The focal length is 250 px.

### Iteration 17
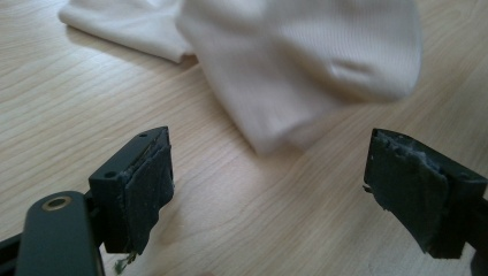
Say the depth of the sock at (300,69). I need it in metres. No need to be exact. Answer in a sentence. The range from the camera to the sock at (300,69) is 0.11 m.

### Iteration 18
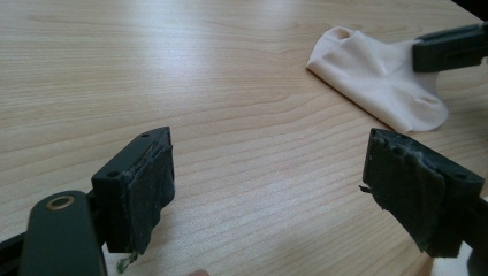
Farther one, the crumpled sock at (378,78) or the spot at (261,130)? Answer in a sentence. Of the pair the crumpled sock at (378,78) and the spot at (261,130), the one farther out is the crumpled sock at (378,78).
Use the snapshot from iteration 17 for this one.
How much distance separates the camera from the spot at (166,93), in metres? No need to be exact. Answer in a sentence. Measured from the camera, the spot at (166,93) is 0.14 m away.
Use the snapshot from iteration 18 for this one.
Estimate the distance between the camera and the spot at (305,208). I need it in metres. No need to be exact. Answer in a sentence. The photo places the spot at (305,208) at a depth of 0.12 m.
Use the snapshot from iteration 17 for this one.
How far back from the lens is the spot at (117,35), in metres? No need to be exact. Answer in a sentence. Relative to the camera, the spot at (117,35) sits at a depth of 0.15 m.
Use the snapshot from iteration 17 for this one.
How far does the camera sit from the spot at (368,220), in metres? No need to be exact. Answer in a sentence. The z-distance from the camera to the spot at (368,220) is 0.12 m.
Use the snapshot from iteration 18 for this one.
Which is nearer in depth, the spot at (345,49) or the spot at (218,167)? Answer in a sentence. Between the spot at (345,49) and the spot at (218,167), the one more in the foreground is the spot at (218,167).
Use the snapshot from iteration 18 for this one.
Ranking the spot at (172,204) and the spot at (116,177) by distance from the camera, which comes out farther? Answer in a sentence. Comparing the spot at (116,177) and the spot at (172,204), the more distant object is the spot at (172,204).
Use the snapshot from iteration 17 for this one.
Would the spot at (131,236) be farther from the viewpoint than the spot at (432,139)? no
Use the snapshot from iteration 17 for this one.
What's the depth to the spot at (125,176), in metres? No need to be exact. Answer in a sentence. The estimated depth of the spot at (125,176) from the camera is 0.06 m.
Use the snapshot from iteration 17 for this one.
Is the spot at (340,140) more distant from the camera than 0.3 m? no
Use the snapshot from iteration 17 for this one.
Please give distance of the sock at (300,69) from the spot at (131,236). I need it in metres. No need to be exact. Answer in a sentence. A string stretched from the sock at (300,69) to the spot at (131,236) would measure 0.09 m.
